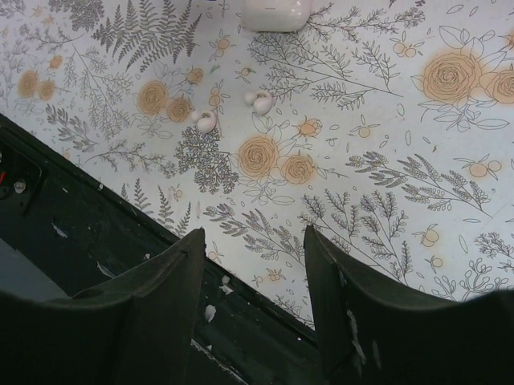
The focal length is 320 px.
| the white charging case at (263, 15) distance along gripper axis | 9.7 in |
